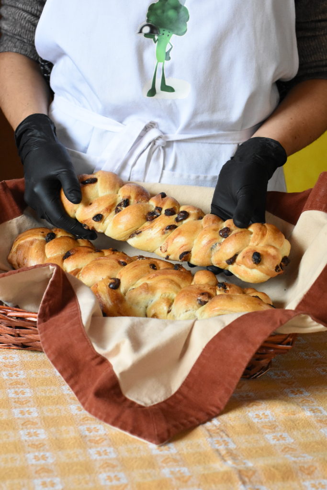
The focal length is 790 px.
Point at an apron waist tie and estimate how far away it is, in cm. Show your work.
Pixel: (140, 141)
Edges: (51, 106), (247, 139)
Apparent size = sqrt((247 - 51)^2 + (139 - 106)^2) = 199 px
Actual size: about 29.8 cm
Depth = focal length * actual size / apparent size = 790 * 29.8 / 199 = 118.3 cm
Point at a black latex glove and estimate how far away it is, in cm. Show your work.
Pixel: (247, 183)
Edges: (208, 268), (267, 138)
Apparent size = sqrt((267 - 208)^2 + (268 - 138)^2) = 143 px
Actual size: about 20.4 cm
Depth = focal length * actual size / apparent size = 790 * 20.4 / 143 = 112.7 cm
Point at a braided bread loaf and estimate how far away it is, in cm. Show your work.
Pixel: (135, 279)
Edges: (12, 247), (268, 308)
Apparent size = sqrt((268 - 12)^2 + (308 - 247)^2) = 263 px
Actual size: about 34.2 cm
Depth = focal length * actual size / apparent size = 790 * 34.2 / 263 = 102.7 cm
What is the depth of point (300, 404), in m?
0.894
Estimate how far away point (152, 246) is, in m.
1.099
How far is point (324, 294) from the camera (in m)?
0.946
